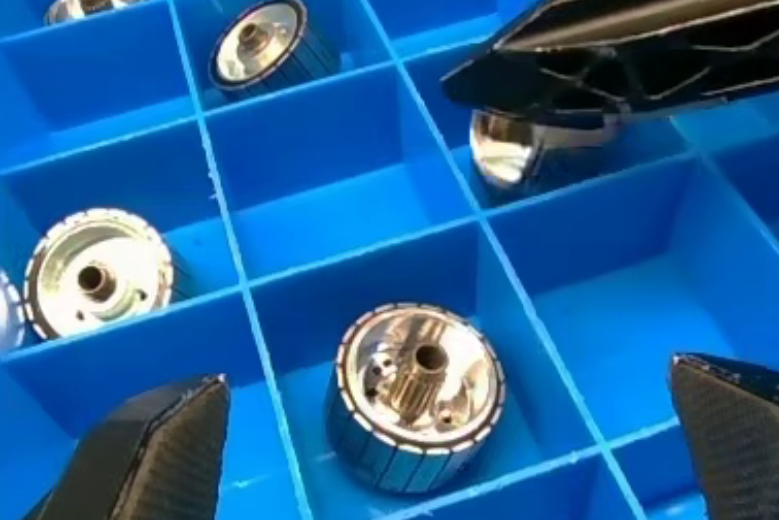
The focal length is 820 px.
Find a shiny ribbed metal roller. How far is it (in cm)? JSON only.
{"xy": [415, 403], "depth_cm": 17.1}
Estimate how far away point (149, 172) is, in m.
0.209
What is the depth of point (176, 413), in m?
0.085
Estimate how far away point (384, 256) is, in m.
0.179
